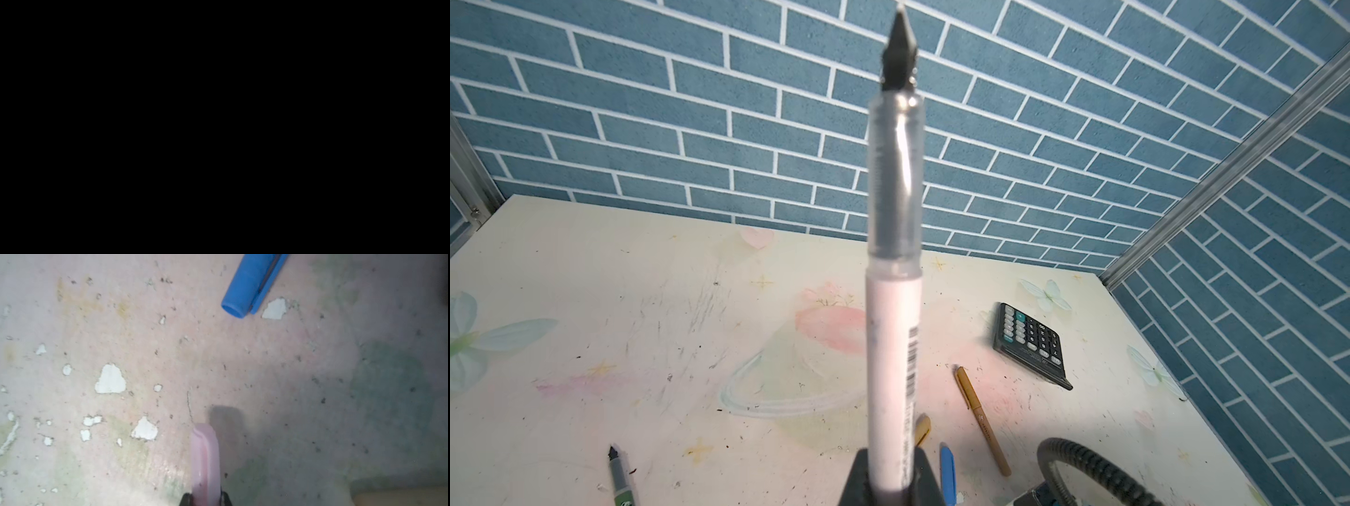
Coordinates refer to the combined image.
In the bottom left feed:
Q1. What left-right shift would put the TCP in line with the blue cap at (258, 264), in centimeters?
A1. Right by 2.7 centimeters

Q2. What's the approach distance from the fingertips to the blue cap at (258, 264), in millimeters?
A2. 40 millimeters

